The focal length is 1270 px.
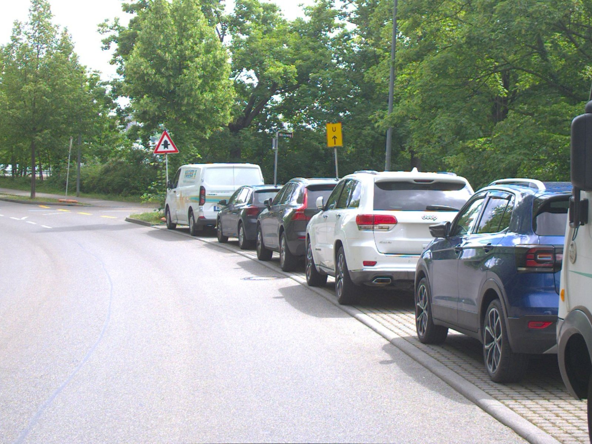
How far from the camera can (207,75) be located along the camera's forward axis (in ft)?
132

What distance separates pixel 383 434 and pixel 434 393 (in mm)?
1684

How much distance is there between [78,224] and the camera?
42.9 meters

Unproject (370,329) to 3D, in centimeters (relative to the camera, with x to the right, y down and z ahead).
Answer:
(83, 120, 1420)

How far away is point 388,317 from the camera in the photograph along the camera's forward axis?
599 inches

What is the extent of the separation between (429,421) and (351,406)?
0.80m

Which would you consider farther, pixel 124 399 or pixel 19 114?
pixel 19 114

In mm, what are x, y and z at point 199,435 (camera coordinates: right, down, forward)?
(-620, 1368, 8173)

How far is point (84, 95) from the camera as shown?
191 feet

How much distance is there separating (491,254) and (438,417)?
184 centimetres

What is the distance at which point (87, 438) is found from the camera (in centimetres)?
810

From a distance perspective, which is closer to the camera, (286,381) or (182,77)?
(286,381)

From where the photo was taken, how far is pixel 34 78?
58.2 m

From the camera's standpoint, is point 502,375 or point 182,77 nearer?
point 502,375

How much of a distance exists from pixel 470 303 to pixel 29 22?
51.5m

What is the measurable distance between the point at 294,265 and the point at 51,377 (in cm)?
1169

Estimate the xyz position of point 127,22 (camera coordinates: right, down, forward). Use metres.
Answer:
(-8.49, -10.03, 63.85)

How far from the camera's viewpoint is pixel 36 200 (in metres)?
57.6

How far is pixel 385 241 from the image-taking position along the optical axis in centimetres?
1556

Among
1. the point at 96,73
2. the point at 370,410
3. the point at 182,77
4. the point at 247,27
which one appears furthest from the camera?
the point at 96,73

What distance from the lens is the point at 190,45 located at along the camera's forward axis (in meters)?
42.1

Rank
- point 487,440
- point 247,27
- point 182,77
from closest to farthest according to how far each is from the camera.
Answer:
point 487,440, point 182,77, point 247,27

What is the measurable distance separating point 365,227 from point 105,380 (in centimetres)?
577
